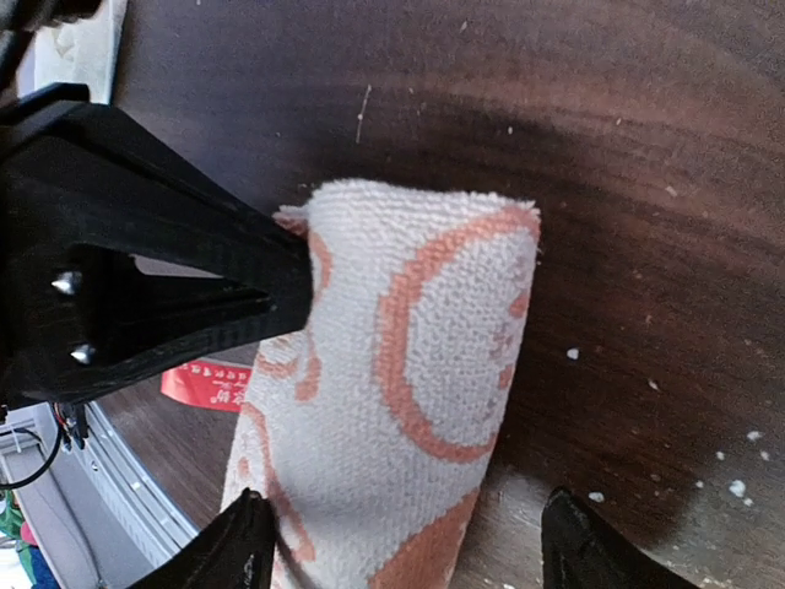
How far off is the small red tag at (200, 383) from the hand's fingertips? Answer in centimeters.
7.9cm

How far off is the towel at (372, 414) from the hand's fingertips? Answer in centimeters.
3.4cm

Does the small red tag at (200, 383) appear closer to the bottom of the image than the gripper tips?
no

